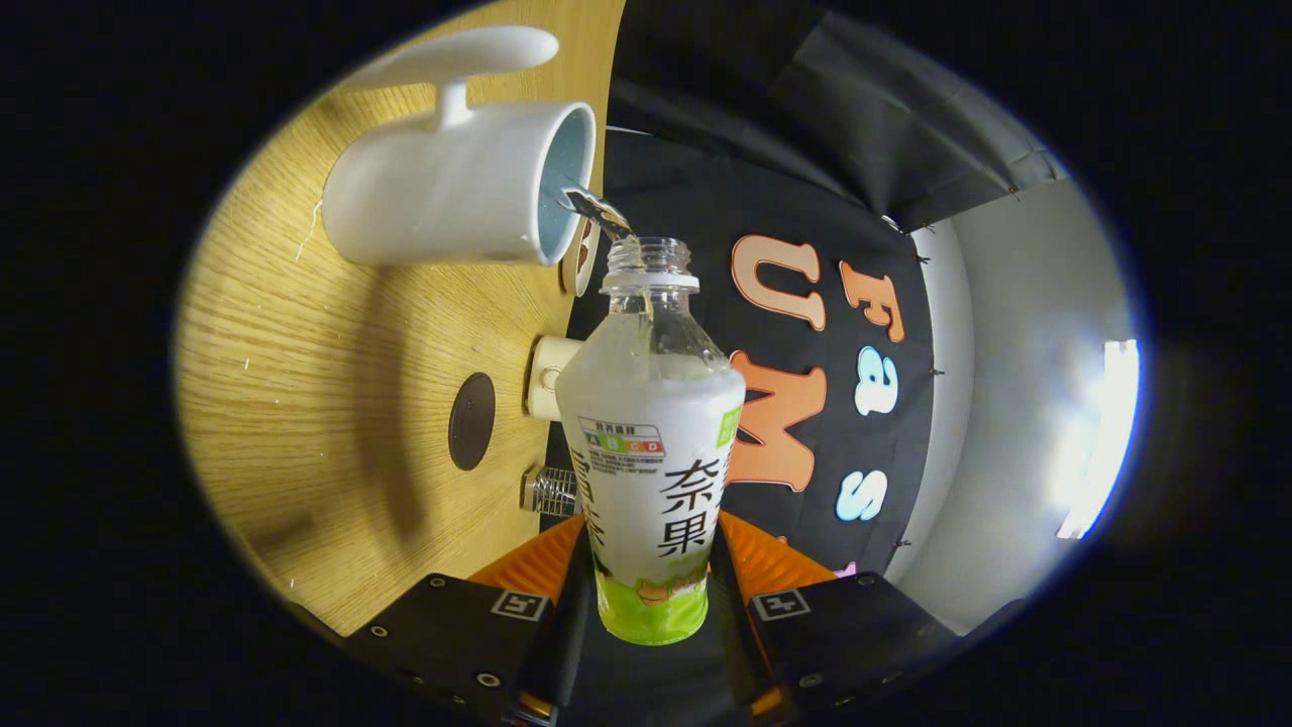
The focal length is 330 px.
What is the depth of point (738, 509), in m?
0.706
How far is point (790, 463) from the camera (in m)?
0.753
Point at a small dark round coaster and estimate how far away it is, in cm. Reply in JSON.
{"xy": [472, 405], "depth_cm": 26.7}
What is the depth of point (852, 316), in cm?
88.7
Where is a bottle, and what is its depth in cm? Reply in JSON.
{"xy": [648, 385], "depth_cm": 7.9}
